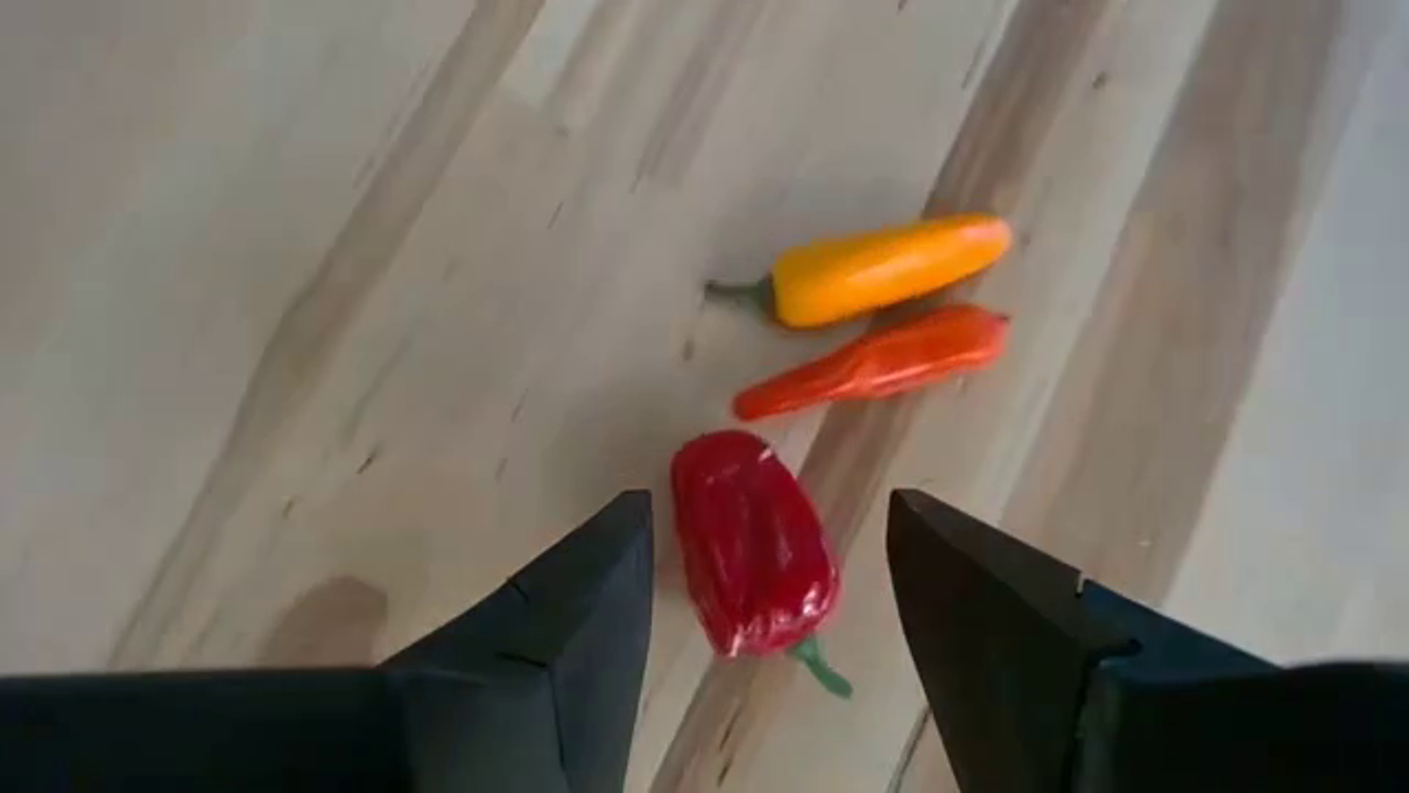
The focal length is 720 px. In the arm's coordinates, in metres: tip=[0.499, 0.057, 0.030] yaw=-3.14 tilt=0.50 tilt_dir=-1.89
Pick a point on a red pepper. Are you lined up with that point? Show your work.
Red pepper: pixel (751, 542)
Where the gripper would land: (762, 515)
Error right in the picture ~ -0.002 m
Error up in the picture ~ -0.004 m
Picture right, in the arm's axes = (cos(yaw), sin(yaw)) = (cos(-3.14), sin(-3.14)) = (-1.000, -0.002)
Picture up, in the arm's axes = (-sin(yaw), cos(yaw)) = (0.002, -1.000)
Move = error right * picture right + error up * picture up = -0.002 * (-1.000, -0.002) + (-0.004) * (0.002, -1.000) = (0.002, 0.004) m
New position = tip + move = (0.499, 0.057) + (0.002, 0.004) = (0.501, 0.061) m
Length of the move = sqrt(0.002**2 + 0.004**2) = 0.004 m
Lined up (within 0.02 m)? 0.004 < 0.02, so yes
